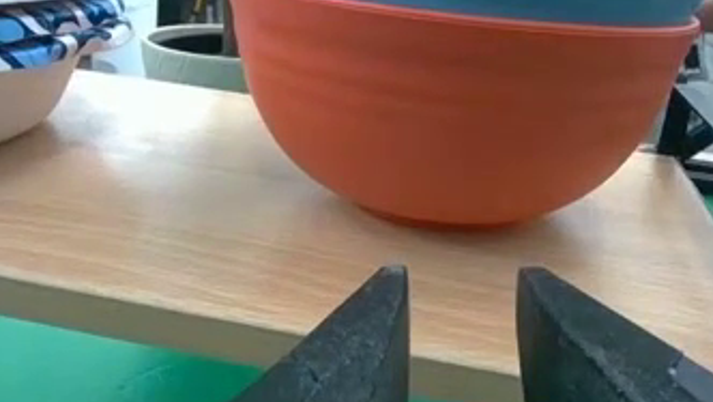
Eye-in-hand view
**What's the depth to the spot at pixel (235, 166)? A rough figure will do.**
25 cm.

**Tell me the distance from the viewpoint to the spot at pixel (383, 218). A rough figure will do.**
22 cm.

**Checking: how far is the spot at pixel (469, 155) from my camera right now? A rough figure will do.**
18 cm.

